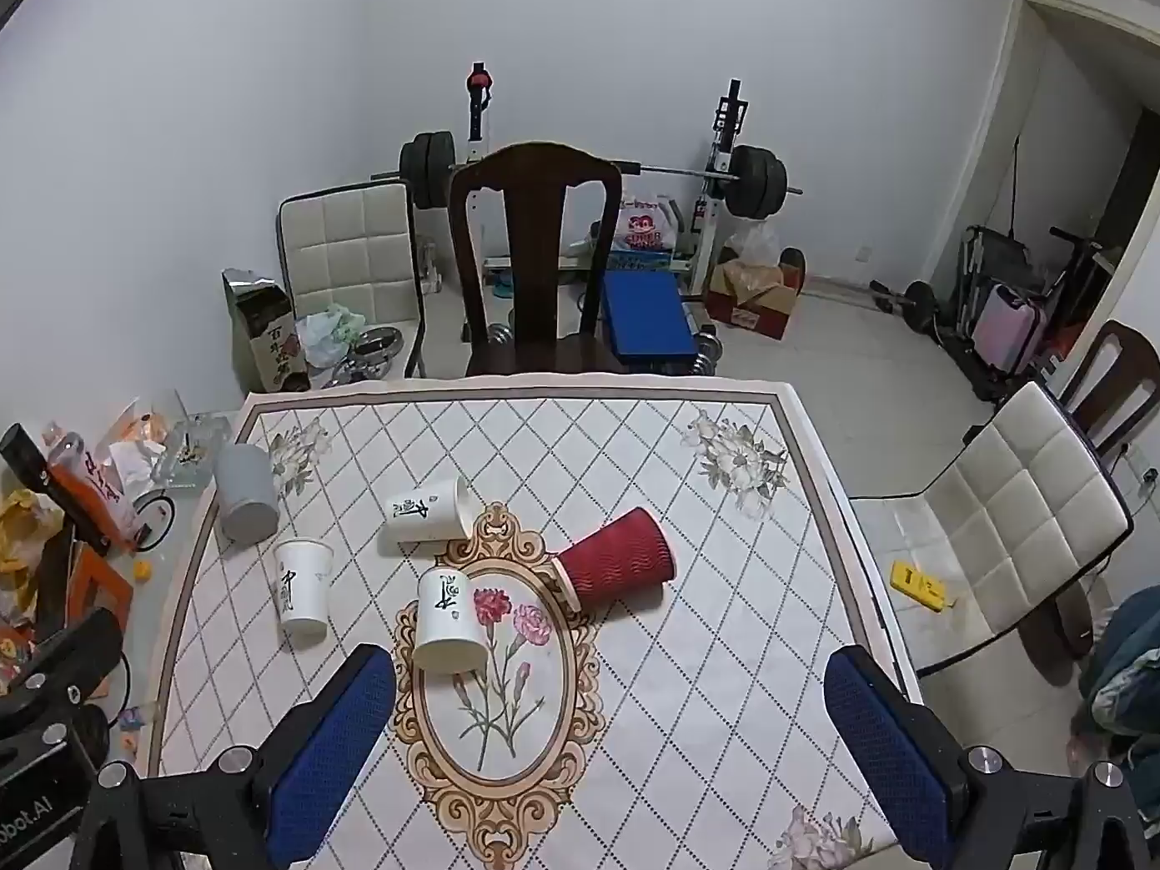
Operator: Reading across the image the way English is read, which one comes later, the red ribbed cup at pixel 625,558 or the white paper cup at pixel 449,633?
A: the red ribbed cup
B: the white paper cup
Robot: A: the red ribbed cup
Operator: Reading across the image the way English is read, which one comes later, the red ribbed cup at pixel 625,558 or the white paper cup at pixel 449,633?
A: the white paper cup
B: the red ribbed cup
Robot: B: the red ribbed cup
